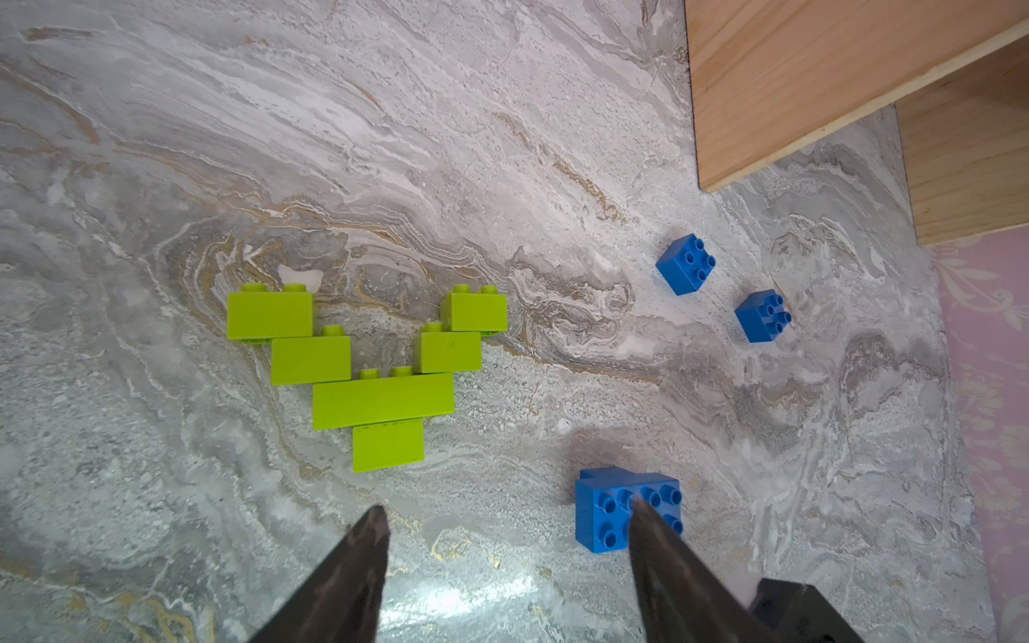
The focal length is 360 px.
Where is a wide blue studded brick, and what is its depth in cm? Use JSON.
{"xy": [609, 487], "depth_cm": 20.5}
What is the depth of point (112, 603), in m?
0.151
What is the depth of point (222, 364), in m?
0.176
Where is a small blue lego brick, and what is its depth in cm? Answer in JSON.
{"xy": [684, 264], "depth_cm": 27.3}
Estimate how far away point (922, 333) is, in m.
0.444
